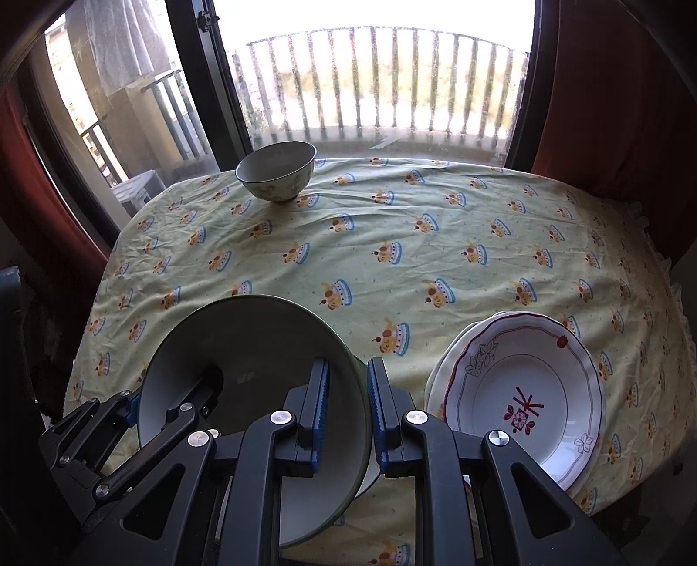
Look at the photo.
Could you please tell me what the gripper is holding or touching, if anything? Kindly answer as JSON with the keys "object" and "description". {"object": "large bowl", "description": "a big, round, tilted bowl with its rim between the gripper's jaws"}
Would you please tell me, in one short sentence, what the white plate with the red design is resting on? It is stacked on top of other plates on the table.
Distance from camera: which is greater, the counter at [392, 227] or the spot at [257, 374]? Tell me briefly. the counter
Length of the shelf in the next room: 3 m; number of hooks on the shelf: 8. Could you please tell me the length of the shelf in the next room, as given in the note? The shelf in the next room is 3 m long.
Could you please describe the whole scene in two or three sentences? A table covered with a pale yellow patterned cloth stands in front of a window, with a railing visible outside. Some bowls and a stack of plates are on the table, and dark reddish curtains hang at the sides. A black gripper reaches in from the bottom of the view.
